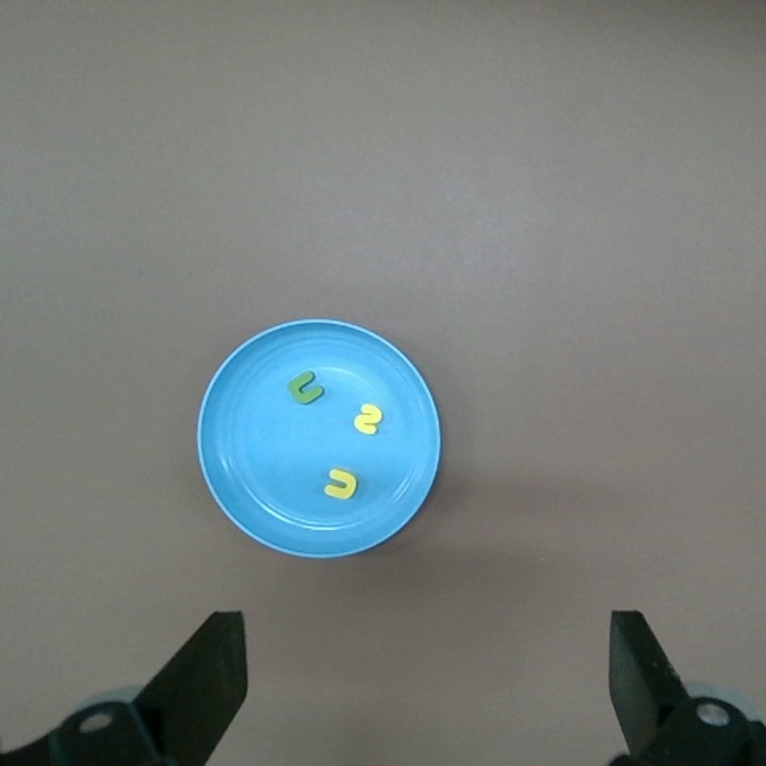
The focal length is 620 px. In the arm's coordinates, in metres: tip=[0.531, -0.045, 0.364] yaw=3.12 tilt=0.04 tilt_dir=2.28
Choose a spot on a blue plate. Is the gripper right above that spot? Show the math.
Blue plate: pixel (257, 455)
Where the gripper would land: (446, 413)
Error right in the picture ≈ -0.161 m
Error up in the picture ≈ -0.031 m
Picture right, in the arm's axes = (cos(yaw), sin(yaw)) = (cos(3.12), sin(3.12)) = (-1.000, 0.022)
Picture up, in the arm's axes = (-sin(yaw), cos(yaw)) = (-0.022, -1.000)
Move = error right · picture right + error up · picture up = -0.161 · (-1.000, 0.022) + (-0.031) · (-0.022, -1.000) = (0.162, 0.027) m
New position = tip + move = (0.531, -0.045) + (0.162, 0.027) = (0.693, -0.018) m
Length of the move = √(0.162² + 0.027²) = 0.164 m
Lined up (within 0.02 m)? 0.164 ≥ 0.02, so no
